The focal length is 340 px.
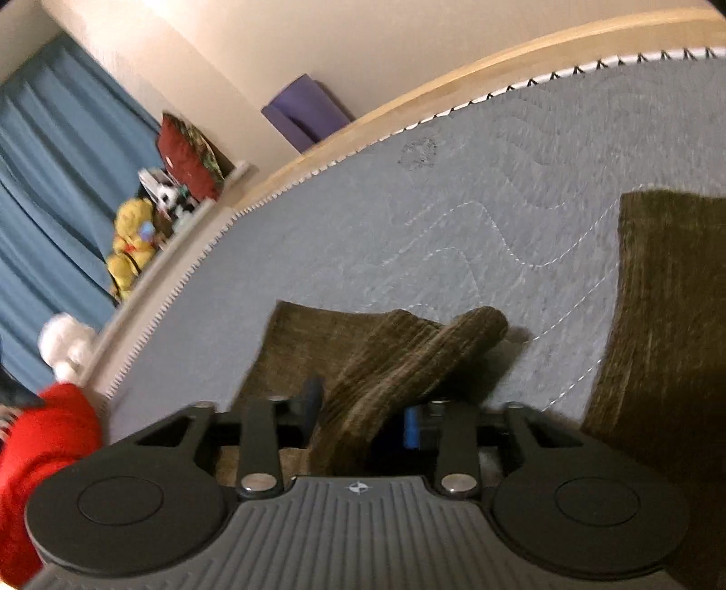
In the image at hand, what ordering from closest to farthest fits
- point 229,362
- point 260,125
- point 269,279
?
point 229,362 < point 269,279 < point 260,125

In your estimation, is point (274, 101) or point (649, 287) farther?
point (274, 101)

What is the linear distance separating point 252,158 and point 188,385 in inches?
41.23

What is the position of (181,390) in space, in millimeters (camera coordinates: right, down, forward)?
(-258, 122, 425)

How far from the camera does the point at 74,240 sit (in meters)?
1.26

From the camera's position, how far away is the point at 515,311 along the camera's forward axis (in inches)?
6.28

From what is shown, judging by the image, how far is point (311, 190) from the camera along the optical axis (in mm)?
636

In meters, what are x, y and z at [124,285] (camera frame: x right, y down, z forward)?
(-0.958, -0.080, 1.128)

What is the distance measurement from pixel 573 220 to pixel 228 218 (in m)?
1.21

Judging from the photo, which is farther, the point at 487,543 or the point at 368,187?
the point at 368,187

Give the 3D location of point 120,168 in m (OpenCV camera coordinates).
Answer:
(-1.326, -0.753, 1.409)

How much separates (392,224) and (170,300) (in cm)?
100.7

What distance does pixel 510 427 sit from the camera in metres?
0.08

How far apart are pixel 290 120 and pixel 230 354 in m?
0.81

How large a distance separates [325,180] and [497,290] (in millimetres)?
510

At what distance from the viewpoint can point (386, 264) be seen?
0.27 meters

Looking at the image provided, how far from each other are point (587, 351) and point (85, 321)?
1.97m

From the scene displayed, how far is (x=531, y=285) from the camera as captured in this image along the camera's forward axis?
0.530ft

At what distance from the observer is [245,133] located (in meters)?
1.15

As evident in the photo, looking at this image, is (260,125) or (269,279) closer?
(269,279)

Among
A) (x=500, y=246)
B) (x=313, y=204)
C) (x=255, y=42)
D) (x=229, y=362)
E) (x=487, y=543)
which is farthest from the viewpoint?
(x=255, y=42)

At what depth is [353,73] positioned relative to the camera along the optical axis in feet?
2.78

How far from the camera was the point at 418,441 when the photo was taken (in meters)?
0.08
